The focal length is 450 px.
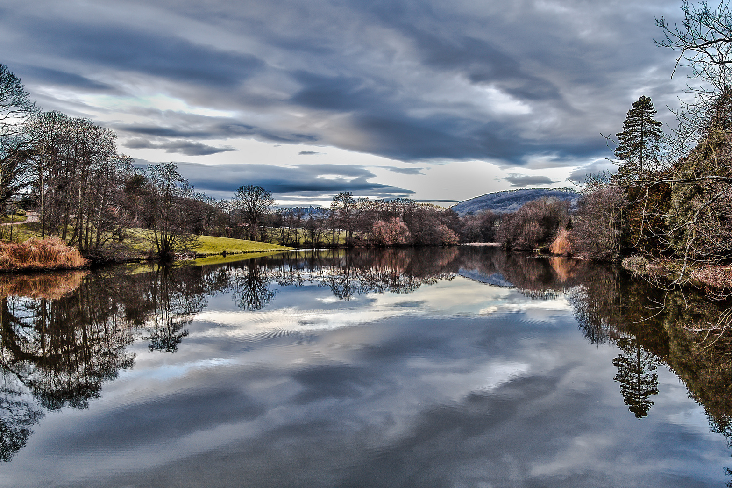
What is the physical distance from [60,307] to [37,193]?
25.4 m

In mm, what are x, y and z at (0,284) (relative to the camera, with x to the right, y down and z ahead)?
(-15177, 1715, 19513)

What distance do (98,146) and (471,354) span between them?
28.6m

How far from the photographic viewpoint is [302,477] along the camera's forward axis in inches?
174

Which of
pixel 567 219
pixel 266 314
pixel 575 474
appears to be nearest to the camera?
pixel 575 474

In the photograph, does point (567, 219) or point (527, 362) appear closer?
point (527, 362)

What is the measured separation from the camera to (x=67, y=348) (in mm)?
9498

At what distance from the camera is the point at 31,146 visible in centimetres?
3017

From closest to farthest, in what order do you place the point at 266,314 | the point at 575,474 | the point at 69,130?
the point at 575,474
the point at 266,314
the point at 69,130

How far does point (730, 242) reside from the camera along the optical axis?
6.35 m

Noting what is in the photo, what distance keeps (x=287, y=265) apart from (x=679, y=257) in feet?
84.2

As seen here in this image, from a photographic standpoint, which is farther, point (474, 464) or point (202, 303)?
point (202, 303)

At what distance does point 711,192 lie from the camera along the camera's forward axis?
9.63 m

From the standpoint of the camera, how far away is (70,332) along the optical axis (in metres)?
10.9

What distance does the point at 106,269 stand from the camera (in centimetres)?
2783

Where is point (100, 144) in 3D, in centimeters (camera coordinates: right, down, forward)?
(-1654, -618, 2922)

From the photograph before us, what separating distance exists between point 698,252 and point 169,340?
33.4 ft

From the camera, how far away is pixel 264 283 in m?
22.0

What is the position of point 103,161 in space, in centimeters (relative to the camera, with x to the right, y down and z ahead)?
(-1679, -524, 2999)

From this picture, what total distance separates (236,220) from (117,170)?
25123 millimetres

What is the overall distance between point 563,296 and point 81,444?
55.4 ft

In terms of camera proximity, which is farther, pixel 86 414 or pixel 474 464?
pixel 86 414

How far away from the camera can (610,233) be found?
34.7 meters
